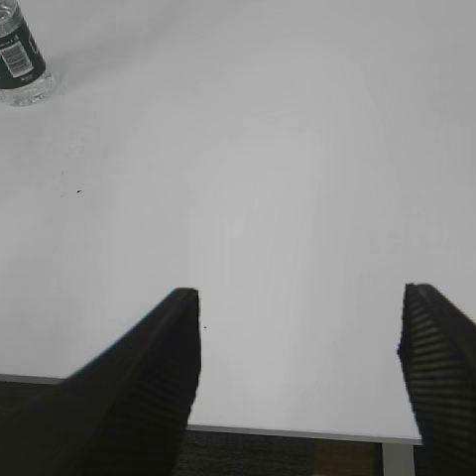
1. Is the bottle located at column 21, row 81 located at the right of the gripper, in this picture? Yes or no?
No
